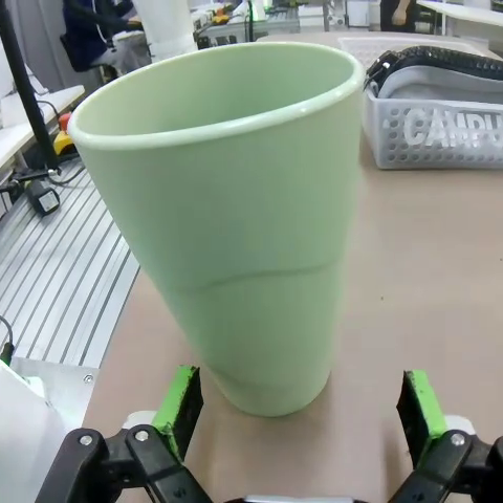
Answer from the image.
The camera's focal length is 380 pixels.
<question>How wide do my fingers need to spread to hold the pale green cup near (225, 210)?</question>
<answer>0.069 meters</answer>
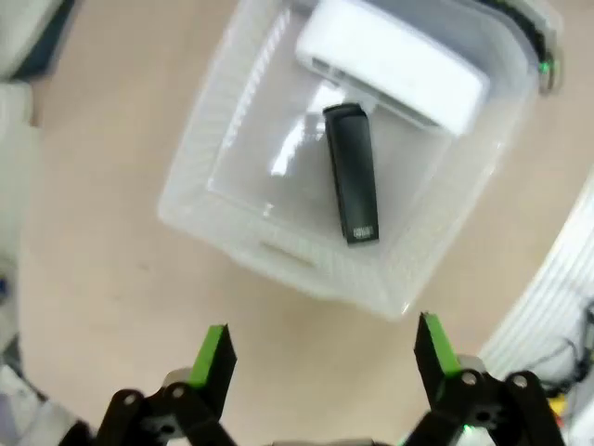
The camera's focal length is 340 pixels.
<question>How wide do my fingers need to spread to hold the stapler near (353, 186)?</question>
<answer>0.033 meters</answer>
